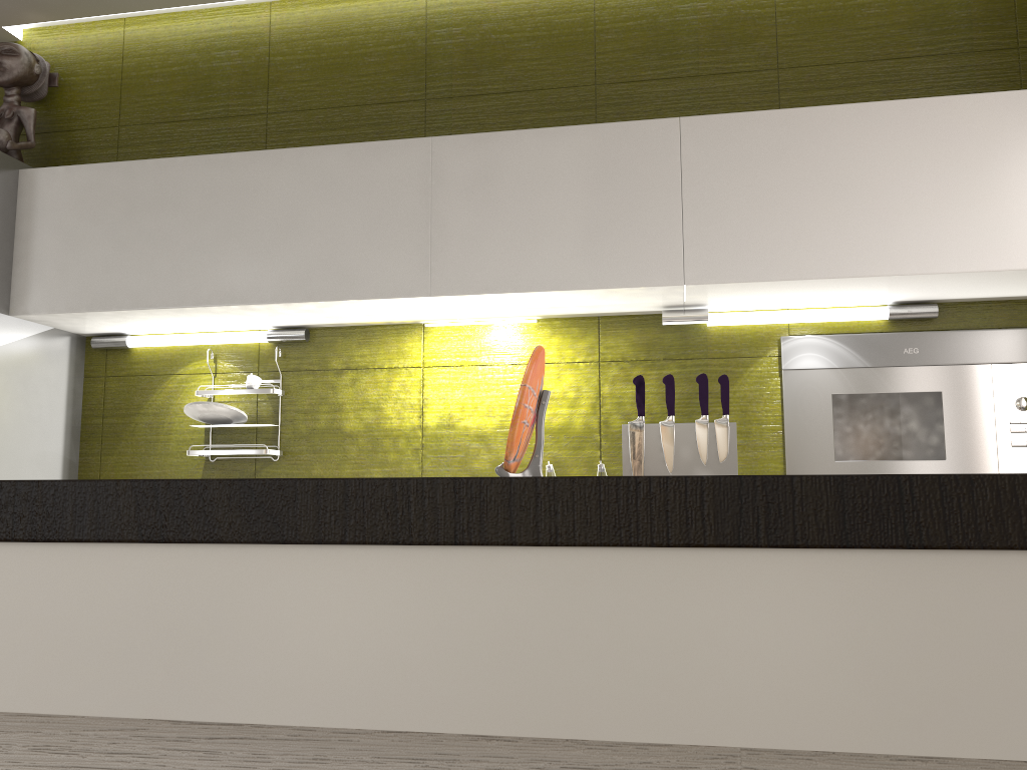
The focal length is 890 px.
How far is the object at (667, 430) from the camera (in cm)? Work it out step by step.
Endpoints: (668, 374), (668, 472)
Actual size ~ 25.5 cm
Size in pixels = 472 - 374 = 98 px
Distance from the camera = focal length * actual size / size in pixels = 890 * 25.5 / 98 = 231.6 cm
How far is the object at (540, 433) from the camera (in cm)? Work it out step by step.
Endpoints: (543, 390), (535, 477)
Actual size ~ 11.8 cm
Size in pixels = sqrt((543 - 535)**2 + (477 - 390)**2) = 87 px
Distance from the camera = focal length * actual size / size in pixels = 890 * 11.8 / 87 = 120.7 cm
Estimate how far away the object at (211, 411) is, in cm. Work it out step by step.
Endpoints: (184, 413), (245, 413)
Actual size ~ 17.9 cm
Size in pixels = 245 - 184 = 61 px
Distance from the camera = focal length * actual size / size in pixels = 890 * 17.9 / 61 = 261.2 cm
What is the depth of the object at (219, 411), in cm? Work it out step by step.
Endpoints: (184, 413), (246, 413)
Actual size ~ 18.1 cm
Size in pixels = 246 - 184 = 62 px
Distance from the camera = focal length * actual size / size in pixels = 890 * 18.1 / 62 = 259.8 cm
